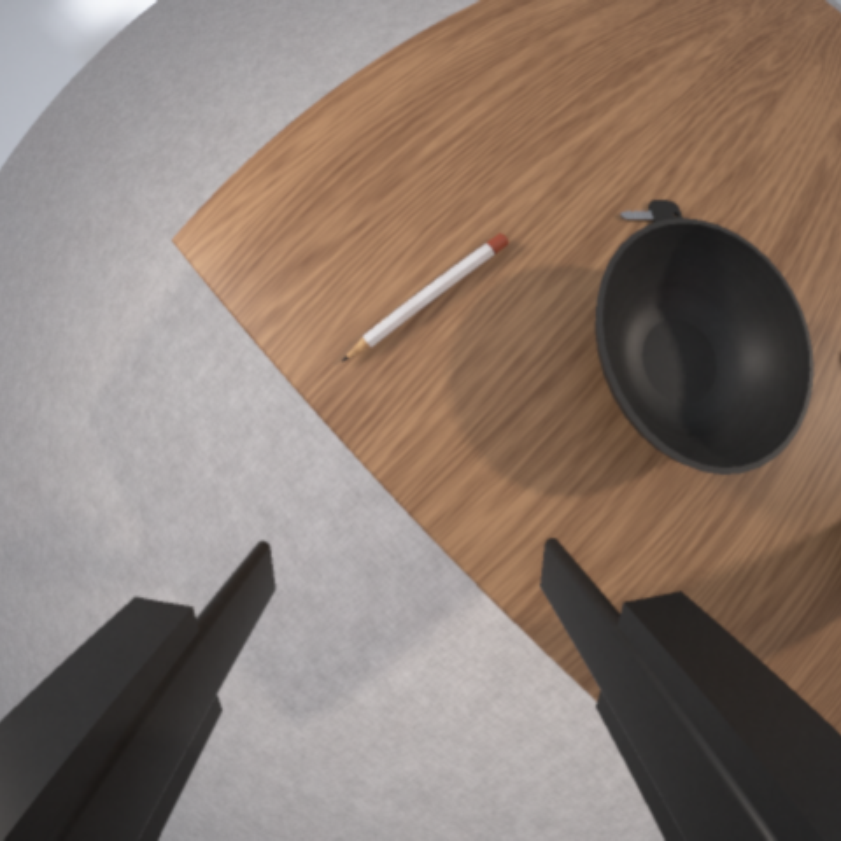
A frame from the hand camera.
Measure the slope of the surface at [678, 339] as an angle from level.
0 degrees
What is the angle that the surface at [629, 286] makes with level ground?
56 degrees
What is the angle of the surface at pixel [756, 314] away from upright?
31 degrees
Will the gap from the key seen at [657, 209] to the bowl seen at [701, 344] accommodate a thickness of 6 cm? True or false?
false
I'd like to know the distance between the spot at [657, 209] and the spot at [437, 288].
15 cm
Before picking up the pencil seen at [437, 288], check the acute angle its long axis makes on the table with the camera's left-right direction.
37 degrees
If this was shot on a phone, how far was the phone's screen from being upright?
78 degrees
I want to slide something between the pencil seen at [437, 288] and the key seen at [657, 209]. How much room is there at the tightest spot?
8 cm
